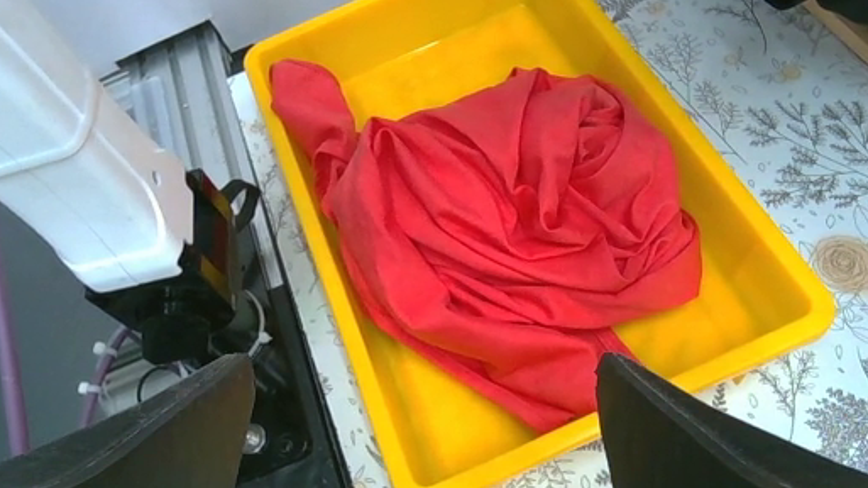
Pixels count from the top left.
Operator: Tell me which way, left or right, the TCP should go for the red garment near column 513, row 222.
(1) right
(2) left
Robot: 1
Operator: By how much should the gripper move forward to bring its tips level with the red garment near column 513, row 222?
(1) 32cm
(2) 20cm
Robot: 2
